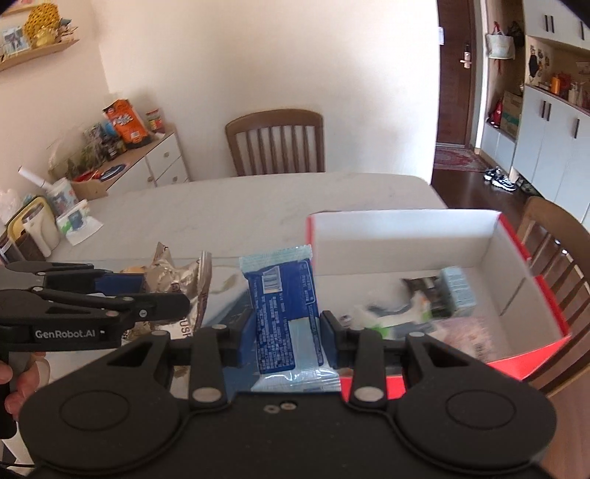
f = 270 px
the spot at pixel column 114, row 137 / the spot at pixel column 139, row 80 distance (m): 0.330
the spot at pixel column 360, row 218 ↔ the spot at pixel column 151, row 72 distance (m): 1.319
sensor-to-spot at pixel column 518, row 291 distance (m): 0.259
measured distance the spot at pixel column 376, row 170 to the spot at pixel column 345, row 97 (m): 0.407
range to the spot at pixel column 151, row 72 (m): 1.008
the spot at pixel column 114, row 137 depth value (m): 1.034
